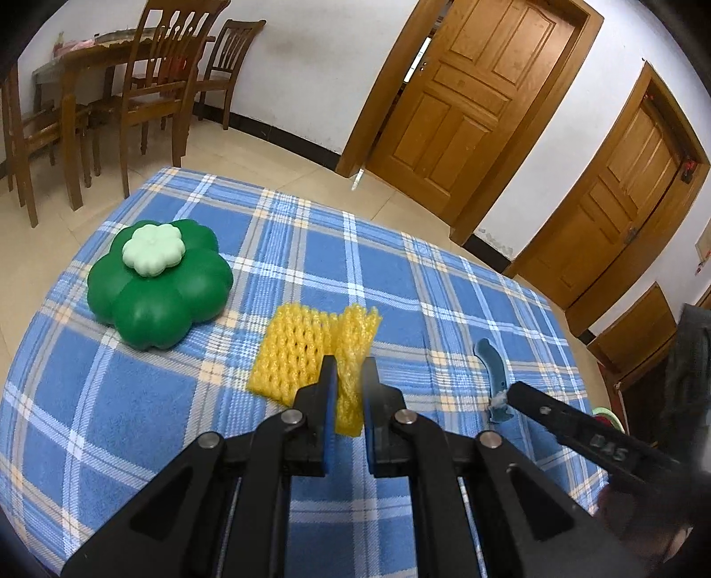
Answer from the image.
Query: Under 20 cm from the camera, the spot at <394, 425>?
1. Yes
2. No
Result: 1. Yes
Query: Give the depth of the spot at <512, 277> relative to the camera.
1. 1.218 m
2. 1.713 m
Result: 2. 1.713 m
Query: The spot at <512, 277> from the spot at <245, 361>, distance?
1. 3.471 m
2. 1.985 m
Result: 2. 1.985 m
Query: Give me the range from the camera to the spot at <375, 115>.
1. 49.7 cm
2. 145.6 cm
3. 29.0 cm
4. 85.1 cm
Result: 2. 145.6 cm
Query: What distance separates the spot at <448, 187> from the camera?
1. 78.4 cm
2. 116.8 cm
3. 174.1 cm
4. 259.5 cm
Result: 3. 174.1 cm
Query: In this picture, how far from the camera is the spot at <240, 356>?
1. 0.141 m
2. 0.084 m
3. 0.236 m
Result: 1. 0.141 m
